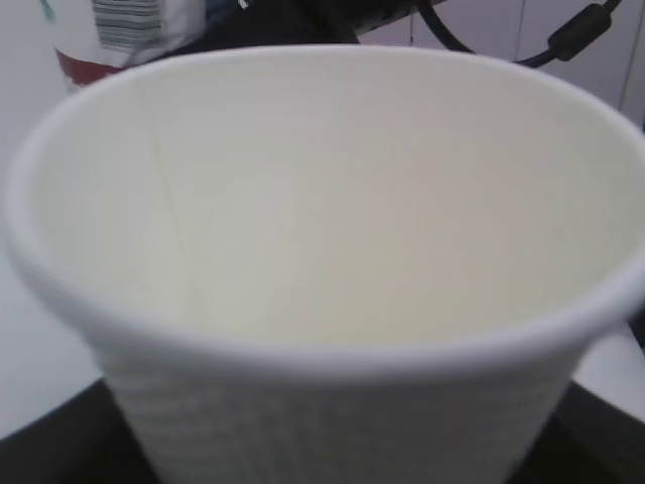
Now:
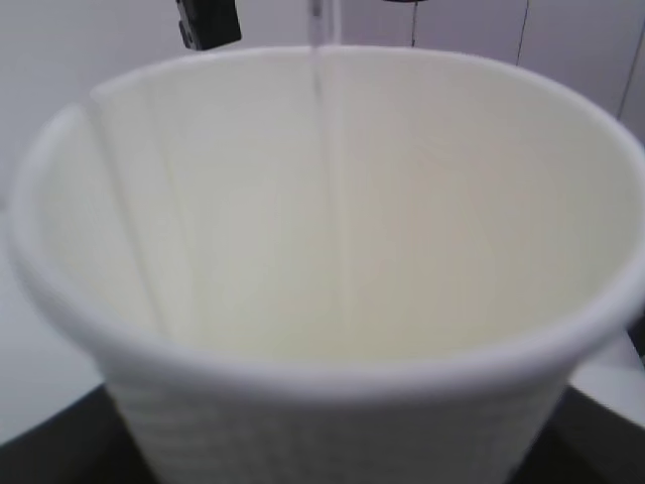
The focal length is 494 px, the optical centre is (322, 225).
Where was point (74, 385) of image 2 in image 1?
[78, 359]
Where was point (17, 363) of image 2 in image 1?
[23, 340]
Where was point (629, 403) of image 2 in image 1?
[615, 364]
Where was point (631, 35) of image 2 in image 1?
[629, 25]
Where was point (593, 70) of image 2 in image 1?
[592, 61]
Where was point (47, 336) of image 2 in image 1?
[52, 315]
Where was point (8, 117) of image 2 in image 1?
[11, 113]
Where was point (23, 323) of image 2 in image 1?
[29, 304]
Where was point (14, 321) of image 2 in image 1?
[20, 302]
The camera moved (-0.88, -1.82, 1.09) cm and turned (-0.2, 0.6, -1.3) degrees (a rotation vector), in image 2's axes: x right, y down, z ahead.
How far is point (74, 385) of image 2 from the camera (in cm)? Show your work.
Same point in image 1: (78, 359)
Lens distortion: small
Corrected for the turn = (78, 359) rotated by (0.2, -0.6, 1.3) degrees = (69, 352)
Parallax in y = 352 − 385 = -33 px
Pixels from centre = 352 − 225 = 127 px
Depth = (focal length × move down − pixels from centre × move ahead) / parallax = (494 × (-1.82) − 127 × 1.09) / (-33) = (-899.08 − 138.43) / (-33) = -1037.51 / (-33) = 31.4 cm
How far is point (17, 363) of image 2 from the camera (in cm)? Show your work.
Same point in image 1: (23, 340)
Lens distortion: small
Corrected for the turn = (23, 340) rotated by (0.2, -0.6, 1.3) degrees = (14, 332)
Parallax in y = 332 − 363 = -31 px
Pixels from centre = 332 − 225 = 107 px
Depth = (focal length × move down − pixels from centre × move ahead) / parallax = (494 × (-1.82) − 107 × 1.09) / (-31) = (-899.08 − 116.63) / (-31) = -1015.71 / (-31) = 32.8 cm
